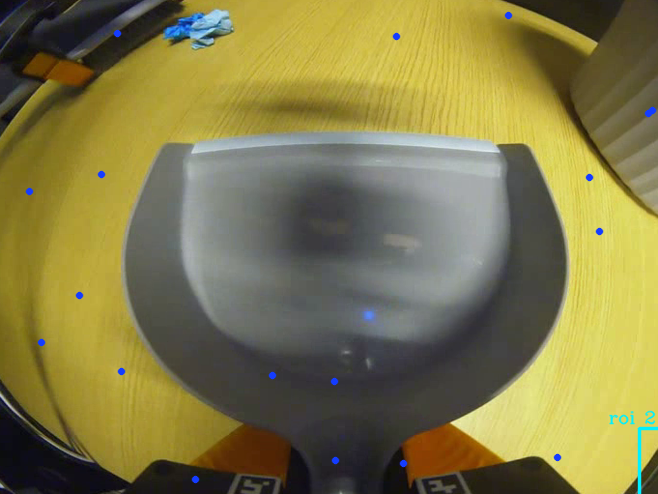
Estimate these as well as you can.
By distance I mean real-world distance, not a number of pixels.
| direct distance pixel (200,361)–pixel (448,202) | 14 cm |
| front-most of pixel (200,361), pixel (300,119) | Pixel (200,361) |
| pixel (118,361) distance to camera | 14 cm |
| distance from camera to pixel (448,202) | 15 cm |
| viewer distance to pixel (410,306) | 14 cm |
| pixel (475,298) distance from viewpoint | 13 cm |
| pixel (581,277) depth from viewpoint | 13 cm |
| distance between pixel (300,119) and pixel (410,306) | 13 cm |
